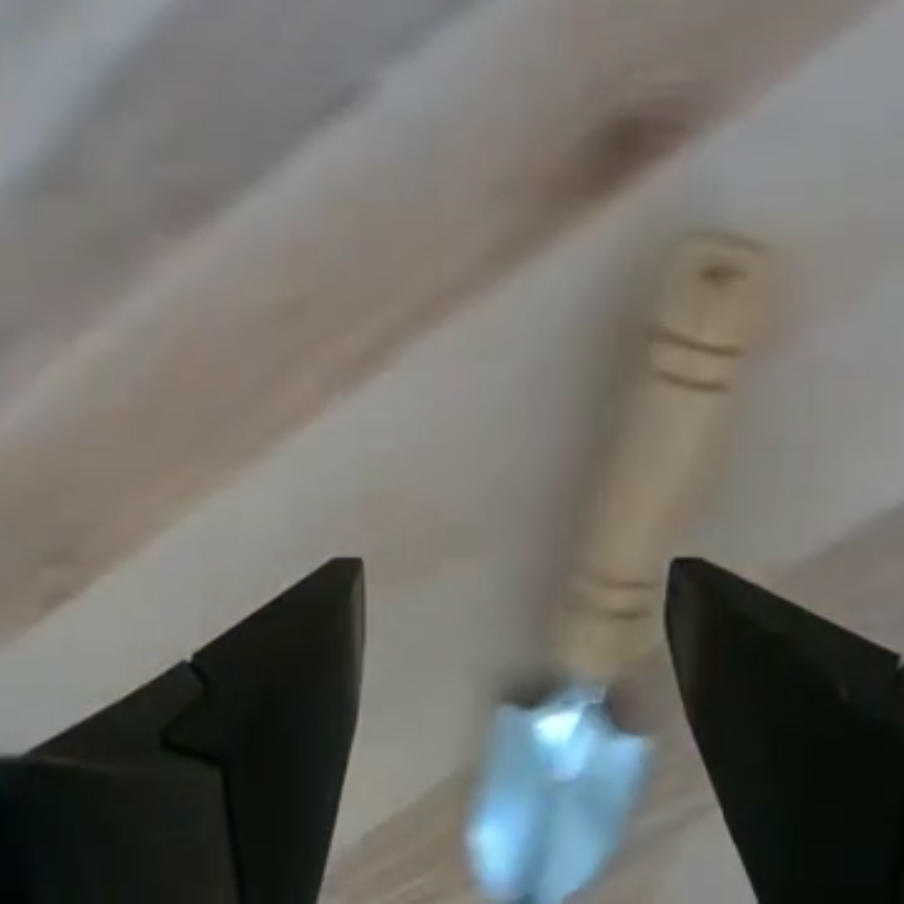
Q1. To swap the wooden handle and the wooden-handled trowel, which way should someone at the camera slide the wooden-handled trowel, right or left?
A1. Right.

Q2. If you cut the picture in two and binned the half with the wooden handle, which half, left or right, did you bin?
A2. Right.

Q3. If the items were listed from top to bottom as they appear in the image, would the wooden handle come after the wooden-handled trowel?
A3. No.

